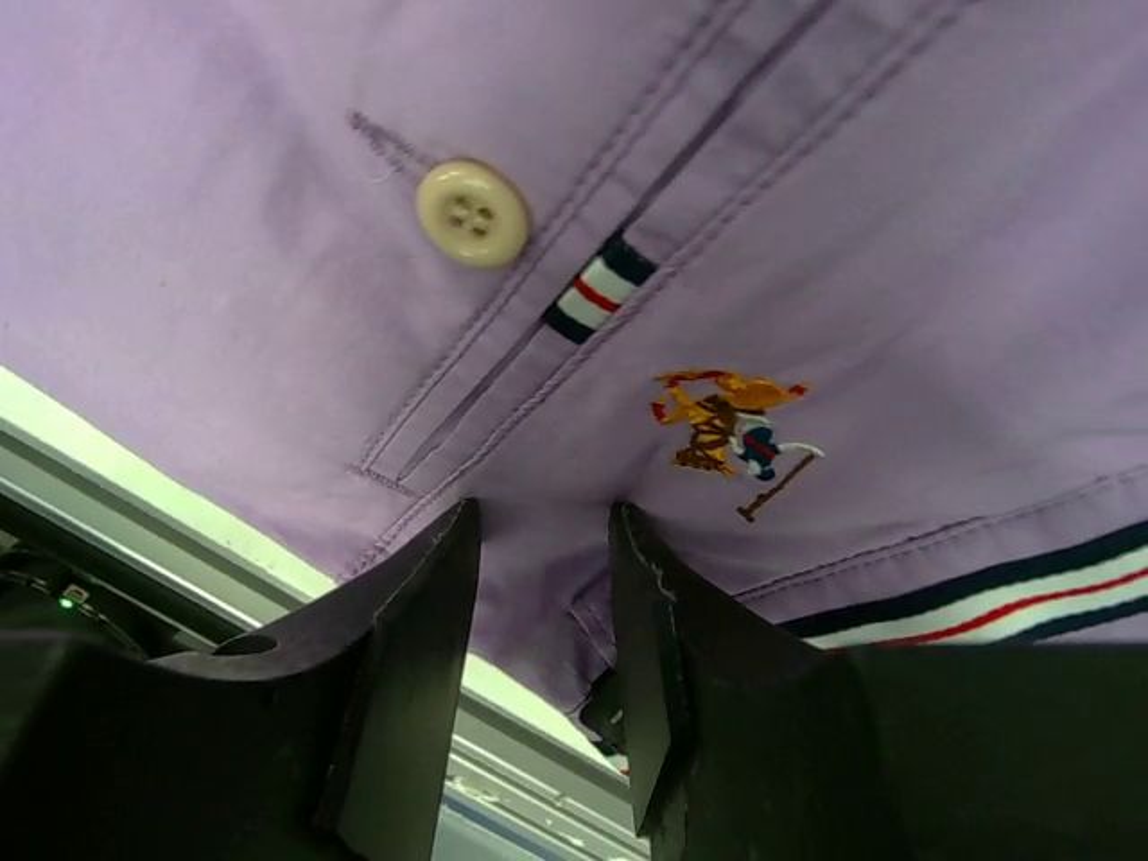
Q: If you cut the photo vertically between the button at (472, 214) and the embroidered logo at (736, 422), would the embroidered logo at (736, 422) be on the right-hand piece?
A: yes
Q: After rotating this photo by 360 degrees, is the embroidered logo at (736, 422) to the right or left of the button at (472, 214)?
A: right
